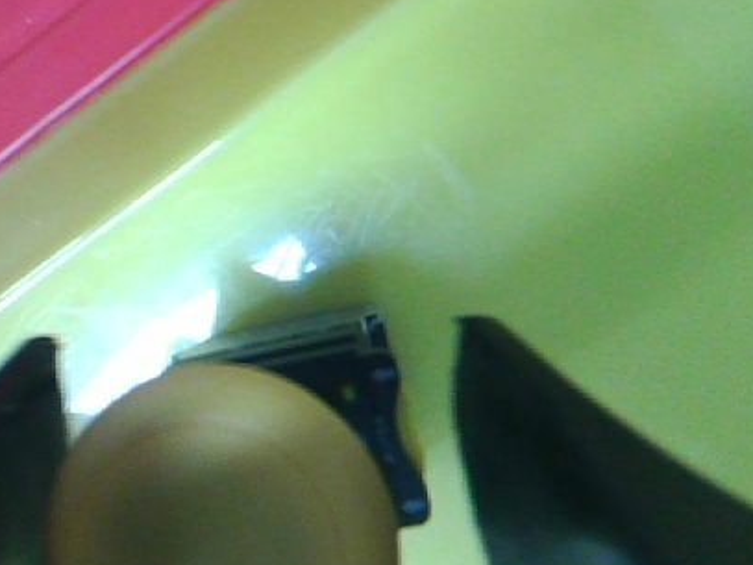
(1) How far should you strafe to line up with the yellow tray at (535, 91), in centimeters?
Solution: Right 4.8 centimeters
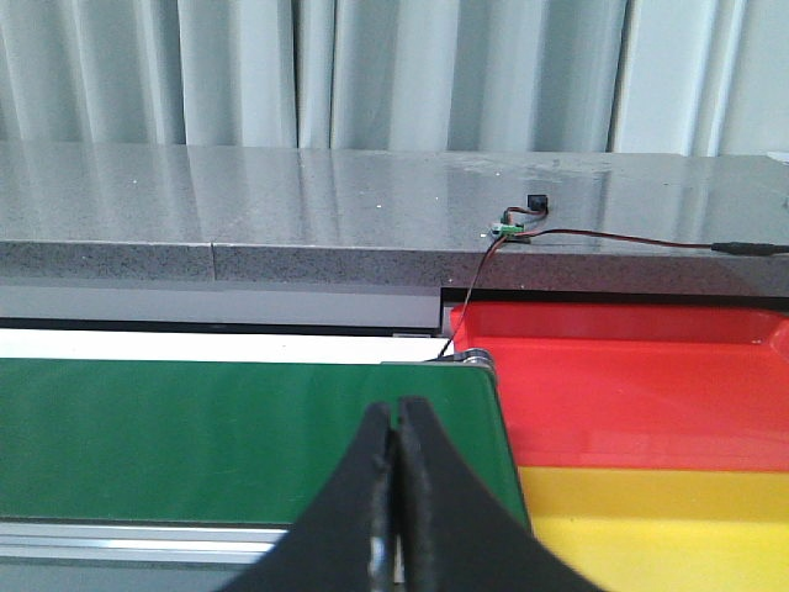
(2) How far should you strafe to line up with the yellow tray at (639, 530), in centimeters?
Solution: Right 14.4 centimeters
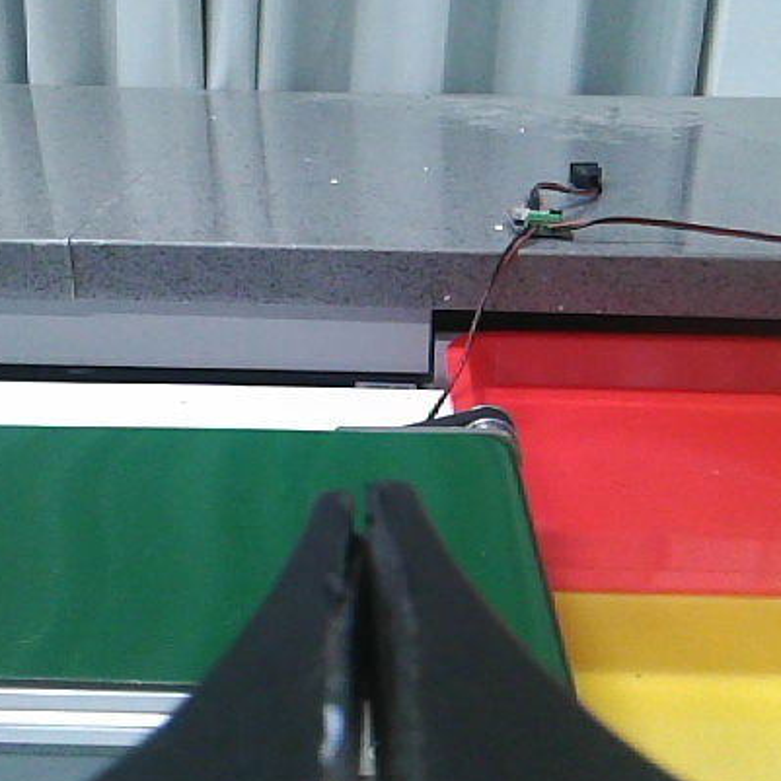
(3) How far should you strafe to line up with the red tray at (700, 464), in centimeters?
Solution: Right 18.2 centimeters
